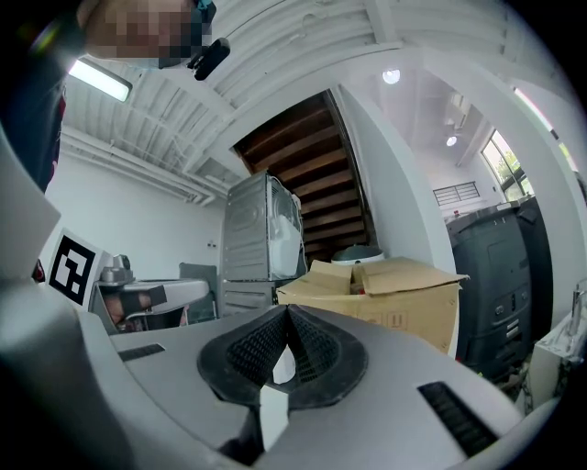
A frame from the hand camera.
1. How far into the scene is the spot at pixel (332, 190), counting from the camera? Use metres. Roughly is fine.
about 1.8 m
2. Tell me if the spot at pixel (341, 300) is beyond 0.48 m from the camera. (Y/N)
N
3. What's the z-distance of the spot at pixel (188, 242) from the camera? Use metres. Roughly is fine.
about 1.9 m
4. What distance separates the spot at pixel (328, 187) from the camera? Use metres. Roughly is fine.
about 1.7 m
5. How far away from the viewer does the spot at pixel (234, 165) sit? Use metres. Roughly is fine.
about 1.6 m
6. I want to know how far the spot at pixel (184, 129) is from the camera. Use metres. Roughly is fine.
about 1.2 m
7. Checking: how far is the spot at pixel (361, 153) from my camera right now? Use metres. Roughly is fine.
about 1.4 m
